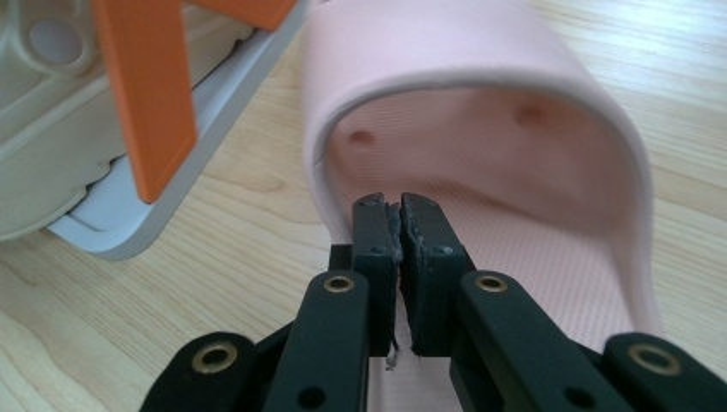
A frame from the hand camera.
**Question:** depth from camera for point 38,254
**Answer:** around 0.184 meters

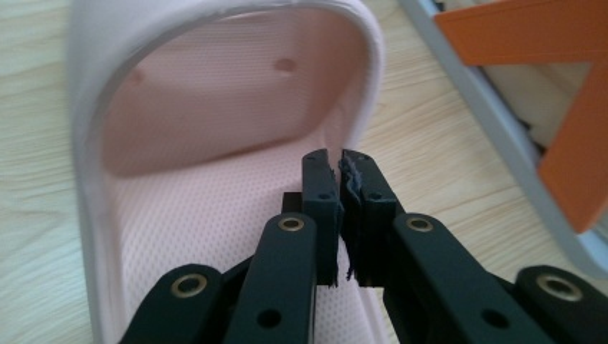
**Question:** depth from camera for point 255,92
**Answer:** around 0.144 meters

